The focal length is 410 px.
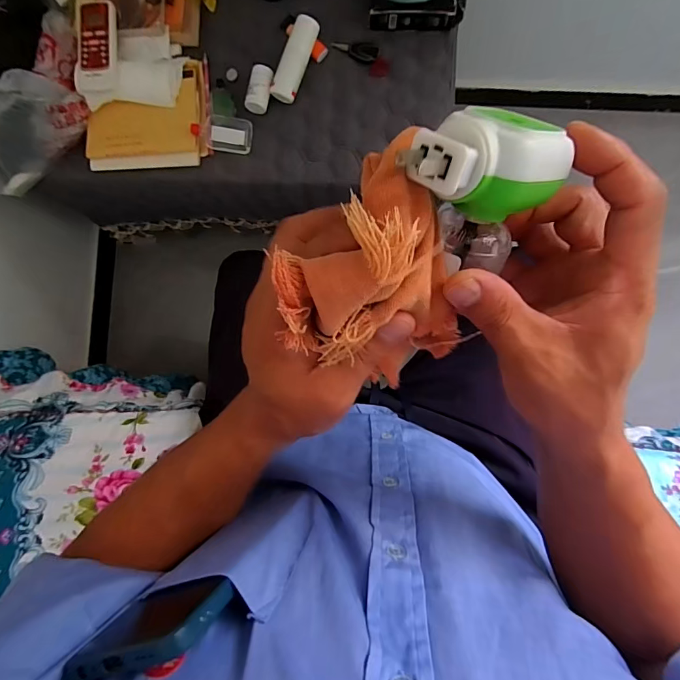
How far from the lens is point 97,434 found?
0.636 meters

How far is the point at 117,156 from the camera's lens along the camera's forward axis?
62.3 centimetres

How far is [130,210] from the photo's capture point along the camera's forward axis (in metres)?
0.810

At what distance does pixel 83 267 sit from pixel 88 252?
0.133ft

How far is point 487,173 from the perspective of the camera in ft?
0.553

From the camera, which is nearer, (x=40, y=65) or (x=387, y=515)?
(x=387, y=515)

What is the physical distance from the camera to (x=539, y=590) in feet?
0.912

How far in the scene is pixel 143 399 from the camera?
712 millimetres

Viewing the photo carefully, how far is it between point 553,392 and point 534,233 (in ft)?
0.323

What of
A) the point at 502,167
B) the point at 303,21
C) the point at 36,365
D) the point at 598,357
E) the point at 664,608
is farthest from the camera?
the point at 36,365

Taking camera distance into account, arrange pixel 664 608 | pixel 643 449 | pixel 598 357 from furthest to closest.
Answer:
pixel 643 449 > pixel 664 608 > pixel 598 357

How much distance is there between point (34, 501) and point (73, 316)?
0.591 metres

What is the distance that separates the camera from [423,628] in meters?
0.219

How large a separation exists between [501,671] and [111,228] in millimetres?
1013

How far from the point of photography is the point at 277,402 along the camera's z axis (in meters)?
0.236

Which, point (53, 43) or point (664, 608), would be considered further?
point (53, 43)

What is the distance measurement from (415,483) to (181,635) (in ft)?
0.662

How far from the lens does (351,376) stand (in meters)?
0.226

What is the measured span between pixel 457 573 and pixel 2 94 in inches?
31.79

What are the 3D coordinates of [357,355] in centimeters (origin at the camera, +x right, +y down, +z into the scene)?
(0.9, 0.8, 22.2)

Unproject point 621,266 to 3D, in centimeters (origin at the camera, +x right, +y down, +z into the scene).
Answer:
(12.8, -3.4, 19.3)

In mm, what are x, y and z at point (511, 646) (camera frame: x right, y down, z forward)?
(86, 153, 219)

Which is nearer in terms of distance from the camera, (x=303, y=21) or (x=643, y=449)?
(x=303, y=21)
